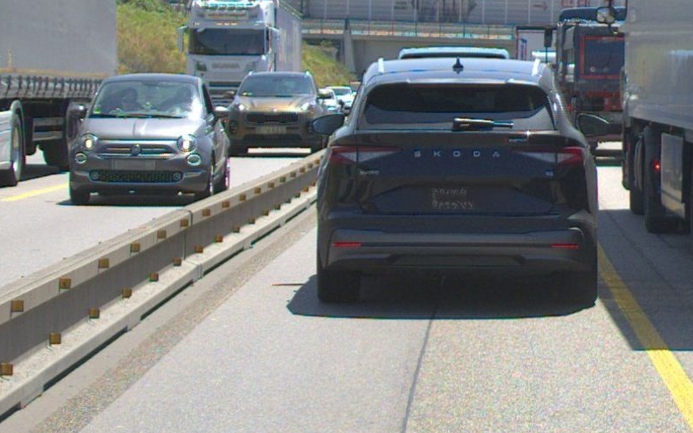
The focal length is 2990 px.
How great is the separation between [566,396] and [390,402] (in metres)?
0.87

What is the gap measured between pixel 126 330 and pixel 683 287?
585 cm

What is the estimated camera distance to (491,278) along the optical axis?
1866 centimetres

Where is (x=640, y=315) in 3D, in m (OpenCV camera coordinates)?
(1.82, 0.61, 18.49)

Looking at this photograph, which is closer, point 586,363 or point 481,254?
point 586,363

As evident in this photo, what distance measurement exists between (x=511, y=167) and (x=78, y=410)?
5524 mm

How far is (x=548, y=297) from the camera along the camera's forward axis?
64.8ft

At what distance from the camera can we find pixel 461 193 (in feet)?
60.0

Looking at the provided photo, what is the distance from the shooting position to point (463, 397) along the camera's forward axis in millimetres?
13850

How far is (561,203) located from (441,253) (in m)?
0.80

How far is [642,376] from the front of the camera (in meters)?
14.8

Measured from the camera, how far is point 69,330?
14.7m

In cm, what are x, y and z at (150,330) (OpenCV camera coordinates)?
(-112, 65, 1725)

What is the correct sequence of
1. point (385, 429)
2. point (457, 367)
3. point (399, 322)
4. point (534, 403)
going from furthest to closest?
point (399, 322)
point (457, 367)
point (534, 403)
point (385, 429)

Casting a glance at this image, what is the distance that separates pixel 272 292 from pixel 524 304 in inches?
70.9

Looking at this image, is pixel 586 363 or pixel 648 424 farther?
pixel 586 363

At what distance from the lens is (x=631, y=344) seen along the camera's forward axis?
1663 centimetres

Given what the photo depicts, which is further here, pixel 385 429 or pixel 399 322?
pixel 399 322

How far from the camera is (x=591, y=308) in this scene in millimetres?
18967

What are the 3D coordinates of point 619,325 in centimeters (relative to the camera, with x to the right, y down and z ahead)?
(163, 65, 1792)

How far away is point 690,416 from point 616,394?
3.30 ft

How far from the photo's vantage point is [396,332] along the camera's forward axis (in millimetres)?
17269

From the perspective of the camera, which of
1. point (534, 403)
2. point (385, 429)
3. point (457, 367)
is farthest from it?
point (457, 367)
